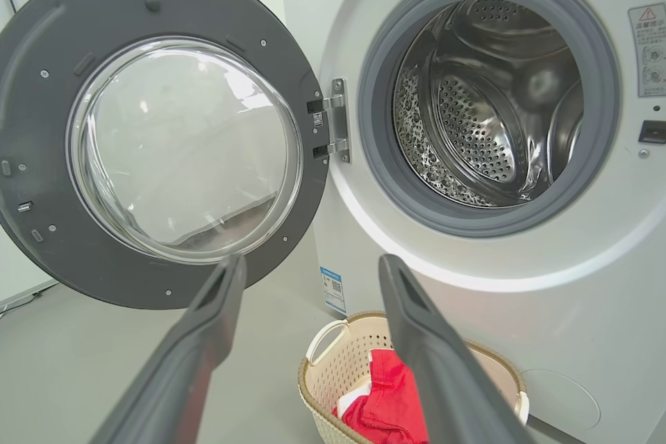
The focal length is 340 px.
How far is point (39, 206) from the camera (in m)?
0.34
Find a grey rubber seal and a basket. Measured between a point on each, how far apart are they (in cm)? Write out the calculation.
Grey rubber seal: at (460, 220), depth: about 45.8 cm
Basket: at (330, 373), depth: about 54.2 cm
Difference in the image plane: about 28.8 cm
Depth difference = 54.2 - 45.8 = 8.4 cm
Total distance = sqrt(difference in the image plane^2 + depth difference^2) = sqrt(28.8^2 + 8.4^2) = 30.0 cm
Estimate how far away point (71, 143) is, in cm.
33.2
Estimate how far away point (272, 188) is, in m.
0.47
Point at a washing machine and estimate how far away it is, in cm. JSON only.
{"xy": [488, 124], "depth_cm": 56.3}
